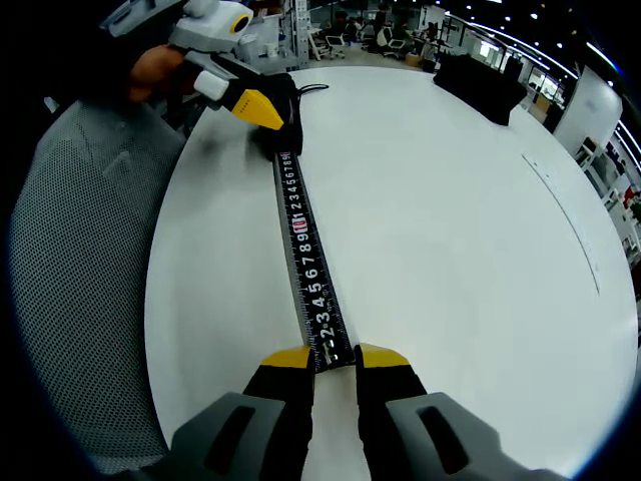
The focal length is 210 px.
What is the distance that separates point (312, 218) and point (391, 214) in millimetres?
68

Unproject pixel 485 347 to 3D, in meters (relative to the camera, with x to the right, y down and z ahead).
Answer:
(0.122, 0.079, 0.118)

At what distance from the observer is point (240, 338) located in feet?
0.423

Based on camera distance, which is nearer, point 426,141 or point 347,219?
point 347,219

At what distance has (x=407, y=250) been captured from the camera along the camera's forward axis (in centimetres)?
16.0

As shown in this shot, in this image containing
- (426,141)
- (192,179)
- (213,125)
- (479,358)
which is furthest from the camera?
(213,125)

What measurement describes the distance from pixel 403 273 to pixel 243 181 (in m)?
0.175

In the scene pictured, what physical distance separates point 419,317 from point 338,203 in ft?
0.374

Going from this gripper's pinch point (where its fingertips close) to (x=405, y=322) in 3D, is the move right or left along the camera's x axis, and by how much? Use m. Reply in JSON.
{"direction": "right", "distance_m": 0.049}

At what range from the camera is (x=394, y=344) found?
0.126 m

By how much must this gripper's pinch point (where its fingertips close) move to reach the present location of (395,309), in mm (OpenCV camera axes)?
(42, -18, 13)

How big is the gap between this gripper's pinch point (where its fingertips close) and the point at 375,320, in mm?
31

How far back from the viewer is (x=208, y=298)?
0.467ft

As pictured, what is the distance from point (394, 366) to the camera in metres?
0.080

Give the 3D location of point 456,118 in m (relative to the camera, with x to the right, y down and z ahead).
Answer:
(0.234, -0.233, 0.287)

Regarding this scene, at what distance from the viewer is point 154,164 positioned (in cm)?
20.5

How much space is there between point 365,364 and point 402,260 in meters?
0.093

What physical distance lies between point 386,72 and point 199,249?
590mm

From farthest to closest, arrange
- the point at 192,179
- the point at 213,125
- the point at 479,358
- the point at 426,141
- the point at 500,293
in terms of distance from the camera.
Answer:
the point at 213,125 → the point at 426,141 → the point at 192,179 → the point at 500,293 → the point at 479,358

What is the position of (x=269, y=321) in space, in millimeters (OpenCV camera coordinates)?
(-40, 52, 135)

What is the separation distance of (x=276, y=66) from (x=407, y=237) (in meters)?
1.030

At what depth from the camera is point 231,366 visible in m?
0.119

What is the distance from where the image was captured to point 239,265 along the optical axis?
0.156m

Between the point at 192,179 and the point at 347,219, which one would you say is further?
the point at 192,179

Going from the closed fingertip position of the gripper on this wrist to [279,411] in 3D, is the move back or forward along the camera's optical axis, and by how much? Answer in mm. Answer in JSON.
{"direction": "back", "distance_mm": 74}

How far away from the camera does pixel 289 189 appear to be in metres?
0.178
